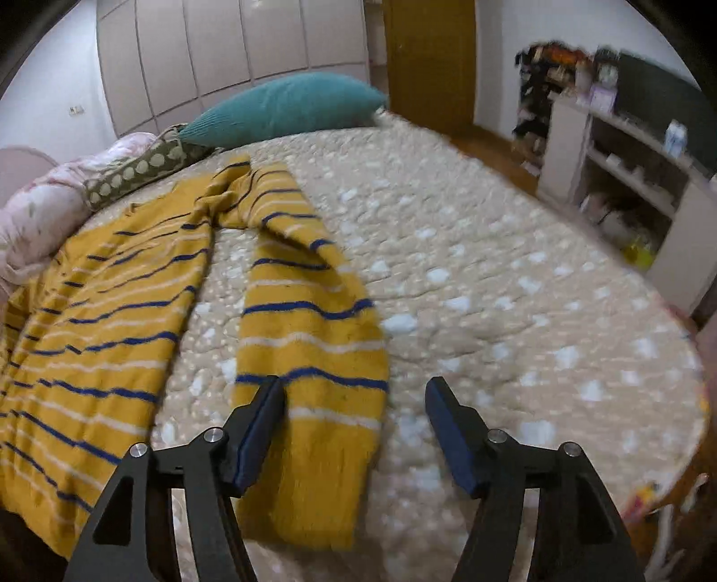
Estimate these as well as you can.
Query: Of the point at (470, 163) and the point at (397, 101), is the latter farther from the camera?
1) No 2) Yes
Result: 2) Yes
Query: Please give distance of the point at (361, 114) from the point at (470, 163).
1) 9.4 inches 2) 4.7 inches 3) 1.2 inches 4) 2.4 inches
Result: 1) 9.4 inches
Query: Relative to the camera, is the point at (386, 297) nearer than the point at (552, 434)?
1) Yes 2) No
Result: 2) No
